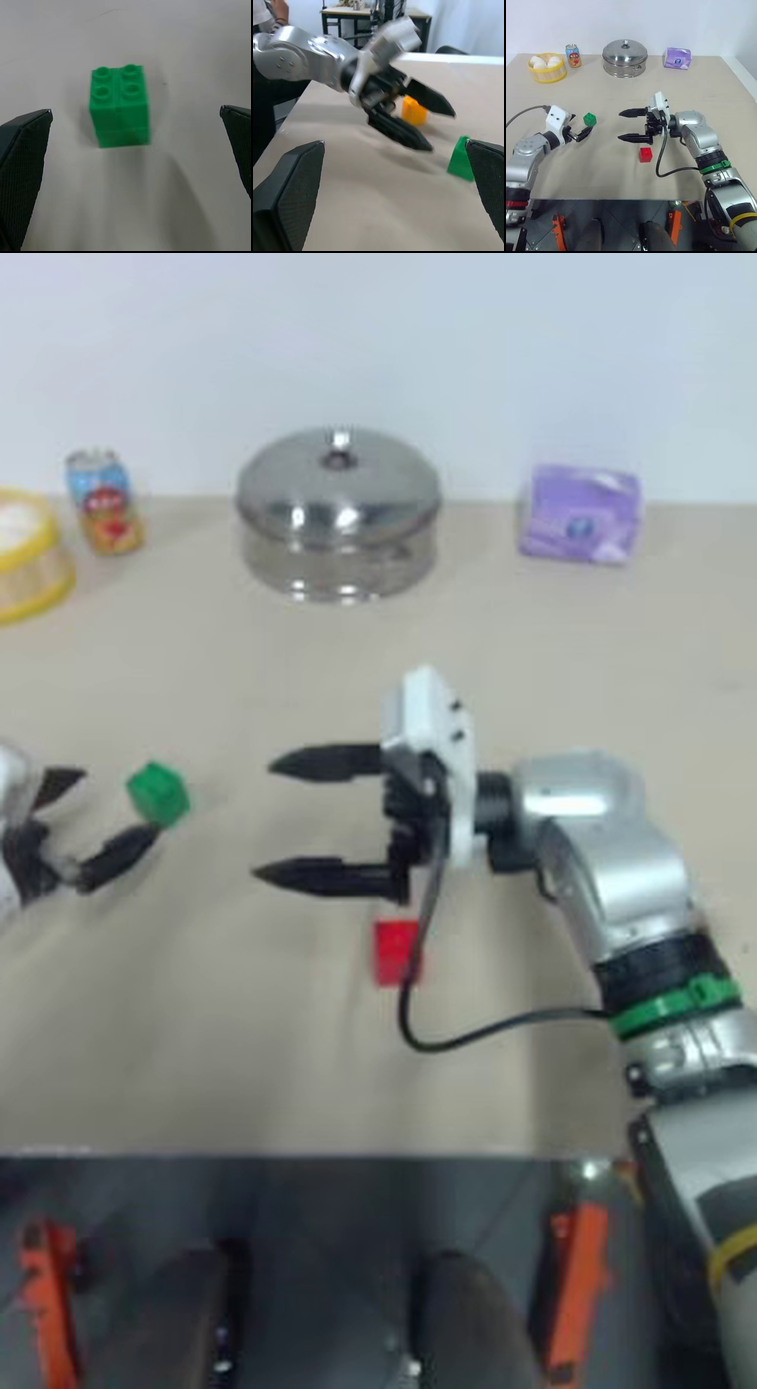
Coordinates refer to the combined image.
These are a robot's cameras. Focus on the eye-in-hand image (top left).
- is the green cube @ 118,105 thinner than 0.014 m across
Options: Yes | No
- No
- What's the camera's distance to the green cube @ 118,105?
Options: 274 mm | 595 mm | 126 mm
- 126 mm
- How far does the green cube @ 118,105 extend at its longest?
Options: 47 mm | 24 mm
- 47 mm
